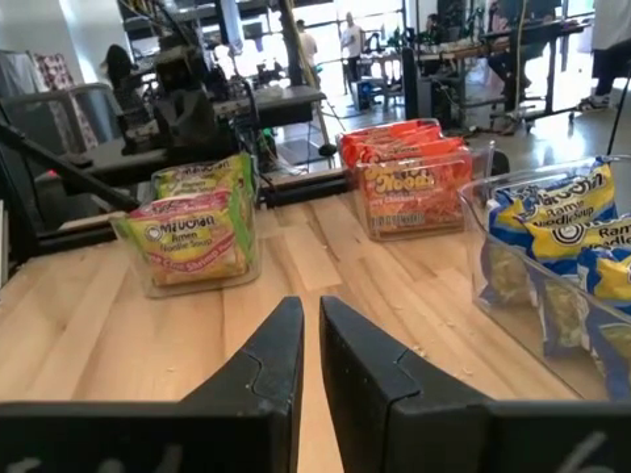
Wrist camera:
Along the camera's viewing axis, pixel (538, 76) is 402.1 cm out.
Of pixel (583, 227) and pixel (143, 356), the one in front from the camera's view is pixel (583, 227).
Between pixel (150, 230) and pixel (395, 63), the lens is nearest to pixel (150, 230).
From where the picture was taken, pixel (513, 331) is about 36.7 cm away.
